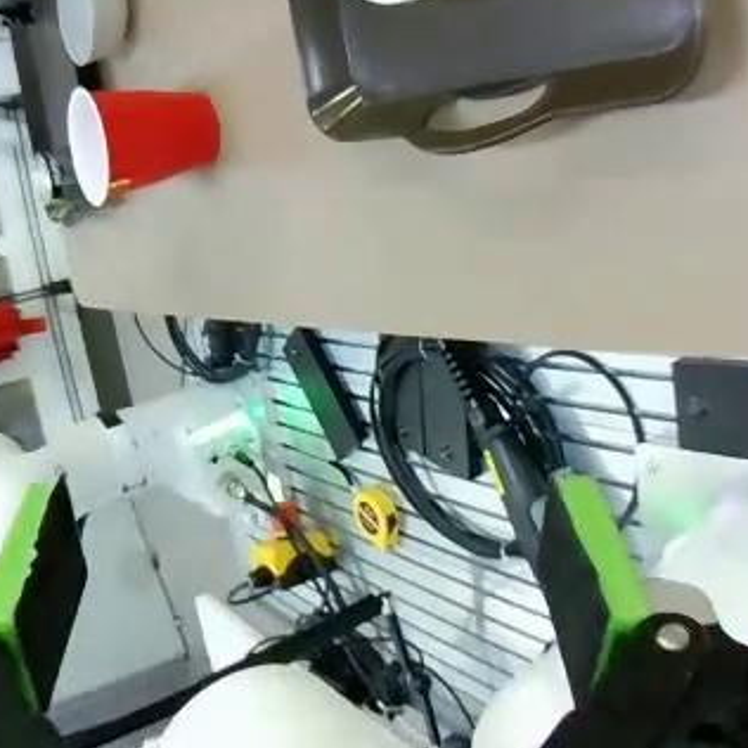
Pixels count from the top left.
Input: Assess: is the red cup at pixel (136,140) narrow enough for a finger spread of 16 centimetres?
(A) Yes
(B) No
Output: (A) Yes
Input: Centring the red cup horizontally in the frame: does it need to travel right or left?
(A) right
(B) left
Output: (A) right
